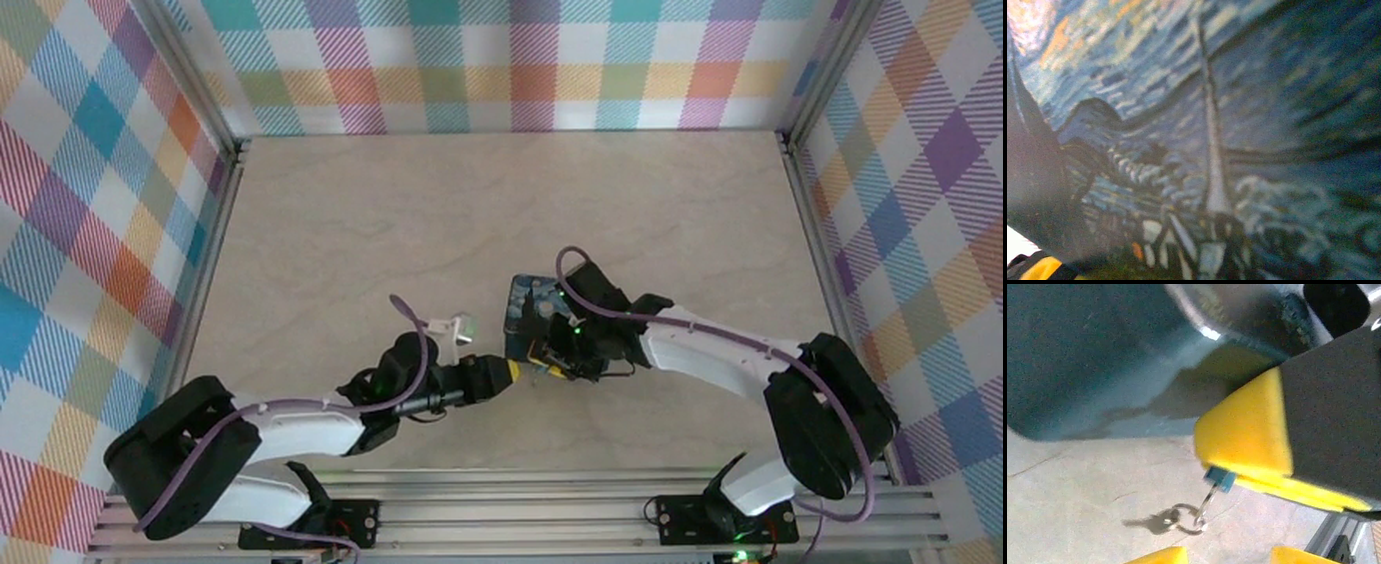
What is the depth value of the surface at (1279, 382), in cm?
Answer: 11.2
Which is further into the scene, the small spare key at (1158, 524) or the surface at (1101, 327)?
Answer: small spare key at (1158, 524)
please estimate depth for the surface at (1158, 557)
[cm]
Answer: 8.3
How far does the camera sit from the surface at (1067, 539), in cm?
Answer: 15.2
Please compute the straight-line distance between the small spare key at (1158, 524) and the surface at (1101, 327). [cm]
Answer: 13.2
